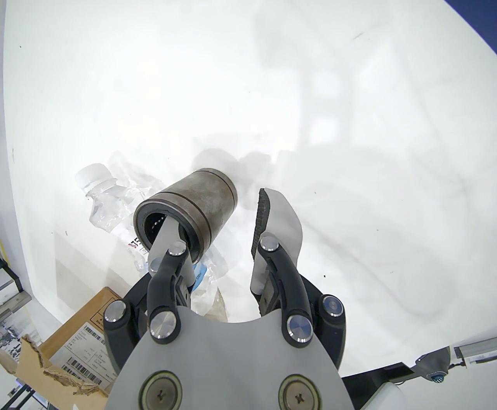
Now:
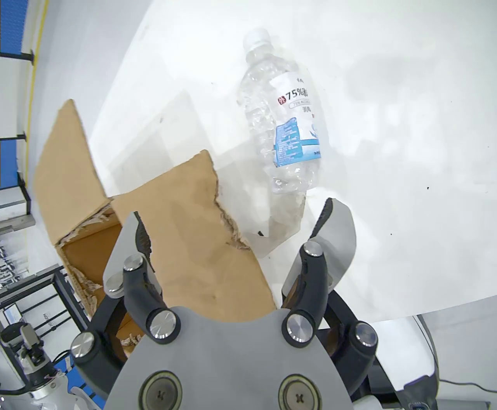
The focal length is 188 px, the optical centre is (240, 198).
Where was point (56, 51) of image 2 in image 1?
out of view
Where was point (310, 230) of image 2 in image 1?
[240, 320]
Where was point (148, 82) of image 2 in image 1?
[33, 202]
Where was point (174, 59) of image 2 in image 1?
[41, 179]
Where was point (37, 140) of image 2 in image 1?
out of view
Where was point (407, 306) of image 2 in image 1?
[356, 367]
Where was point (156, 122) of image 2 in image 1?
[59, 237]
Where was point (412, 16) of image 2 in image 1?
[243, 97]
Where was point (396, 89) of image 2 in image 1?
[257, 187]
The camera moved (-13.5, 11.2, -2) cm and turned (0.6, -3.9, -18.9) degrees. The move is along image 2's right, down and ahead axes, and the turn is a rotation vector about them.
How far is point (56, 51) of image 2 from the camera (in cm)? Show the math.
Same point in image 1: out of view, so can't triangulate
Estimated depth ≈ 162.0 cm
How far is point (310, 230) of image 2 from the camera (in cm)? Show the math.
Same point in image 1: (240, 320)
Lens distortion: small
With the camera's turn undone = (240, 320) rotated by (-0.6, 3.9, 18.9) degrees = (213, 318)
Shift in x = 213 − 310 = -97 px
Pixels from centre = 213 − 240 = -27 px
Depth = (focal length × move right − pixels from centre × move ahead) ÷ shift = (188 × (-13.5) − (-27) × (-2)) ÷ (-97) = (-2538 − 54) ÷ (-97) = -2592 ÷ (-97) = 26.7 cm
